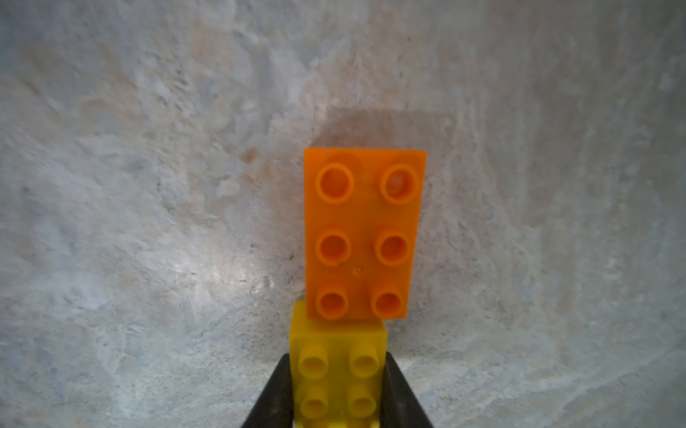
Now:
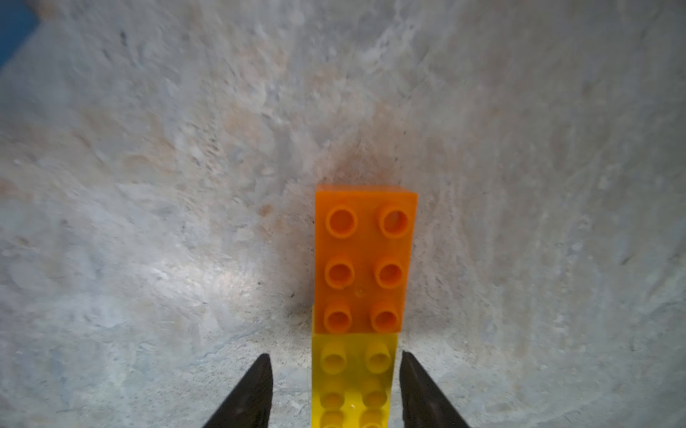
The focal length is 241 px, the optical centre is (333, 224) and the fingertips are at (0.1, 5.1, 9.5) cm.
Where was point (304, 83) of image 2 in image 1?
out of view
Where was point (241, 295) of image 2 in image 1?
[233, 261]
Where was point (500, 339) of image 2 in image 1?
[539, 292]
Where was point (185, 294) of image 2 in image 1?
[171, 264]
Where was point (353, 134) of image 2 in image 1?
[345, 47]
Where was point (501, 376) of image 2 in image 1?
[541, 337]
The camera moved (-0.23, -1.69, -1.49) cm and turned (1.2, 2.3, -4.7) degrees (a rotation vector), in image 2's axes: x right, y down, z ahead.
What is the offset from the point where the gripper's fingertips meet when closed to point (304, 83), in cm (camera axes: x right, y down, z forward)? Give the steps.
In image 1: out of view, so can't triangulate
Depth by eye: about 8.3 cm
Right of the camera: about -1.0 cm
Down from the camera: about -4.6 cm
Offset = (right, down, depth) - fingertips = (-1.0, -4.6, 8.3) - (0.1, 5.1, 9.5) = (-1.1, -9.7, -1.2) cm
Is that point where the fingertips would close? no
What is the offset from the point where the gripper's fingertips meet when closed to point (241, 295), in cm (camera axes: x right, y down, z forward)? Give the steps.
In image 1: (233, 261)
Lens distortion: small, but non-square pixels can throw off triangulation
Depth by eye: about 10.3 cm
Right of the camera: about -3.9 cm
Down from the camera: about 2.8 cm
Offset = (right, down, depth) - fingertips = (-3.9, 2.8, 10.3) - (0.1, 5.1, 9.5) = (-4.0, -2.3, 0.8) cm
Is that point where the fingertips would close? no
